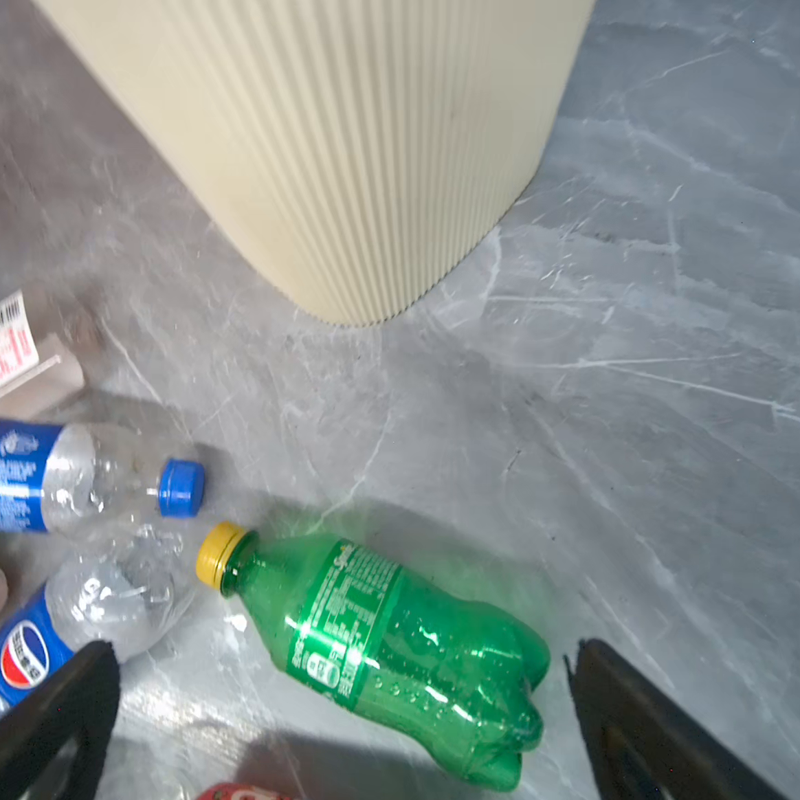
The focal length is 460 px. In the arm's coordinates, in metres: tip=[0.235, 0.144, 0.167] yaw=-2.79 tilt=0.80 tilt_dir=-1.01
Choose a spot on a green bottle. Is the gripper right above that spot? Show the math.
Green bottle: at (425, 660)
Spot straight below the gripper: (391, 611)
Offset right in the image ≈ 0.013 m
Offset up in the image ≈ -0.017 m
Image right, in the arm's axes = (cos(yaw), sin(yaw)) = (cos(-2.79), sin(-2.79)) = (-0.939, -0.344)
Image up, in the arm's axes = (-sin(yaw), cos(yaw)) = (0.344, -0.939)
Move = offset right × image right + offset up × image up = 0.013 × (-0.939, -0.344) + (-0.017) × (0.344, -0.939) = (-0.018, 0.011) m
Goal = tip + move = (0.235, 0.144) + (-0.018, 0.011) = (0.217, 0.155) m
Distance to move = √((-0.018)² + 0.011²) = 0.021 m
Lined up (within 0.02 m)? 0.021 ≥ 0.02, so no
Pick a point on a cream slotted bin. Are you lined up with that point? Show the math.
Cream slotted bin: at (352, 127)
Spot straight below the gripper: (391, 611)
Offset right in the image ≈ 0.004 m
Offset up in the image ≈ 0.140 m
Image right, in the arm's axes = (cos(yaw), sin(yaw)) = (cos(-2.79), sin(-2.79)) = (-0.939, -0.344)
Image up, in the arm's axes = (-sin(yaw), cos(yaw)) = (0.344, -0.939)
Move = offset right × image right + offset up × image up = 0.004 × (-0.939, -0.344) + 0.140 × (0.344, -0.939) = (0.044, -0.133) m
Goal = tip + move = (0.235, 0.144) + (0.044, -0.133) = (0.279, 0.011) m
Distance to move = √(0.044² + (-0.133)²) = 0.140 m
Lined up (within 0.02 m)? 0.140 ≥ 0.02, so no
